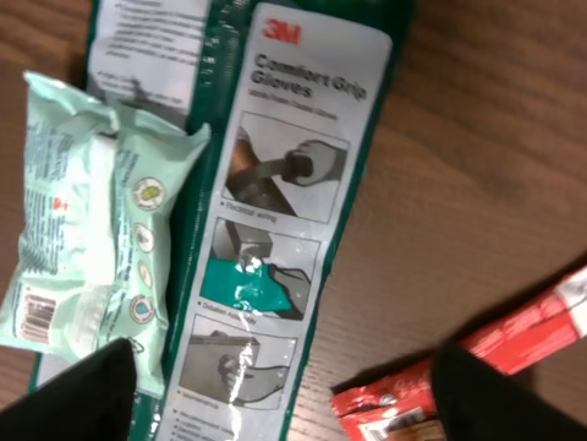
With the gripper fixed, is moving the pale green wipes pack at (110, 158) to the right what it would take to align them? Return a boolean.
True

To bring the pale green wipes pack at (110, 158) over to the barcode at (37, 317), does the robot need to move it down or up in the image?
Down.

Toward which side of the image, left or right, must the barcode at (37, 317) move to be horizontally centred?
Right.

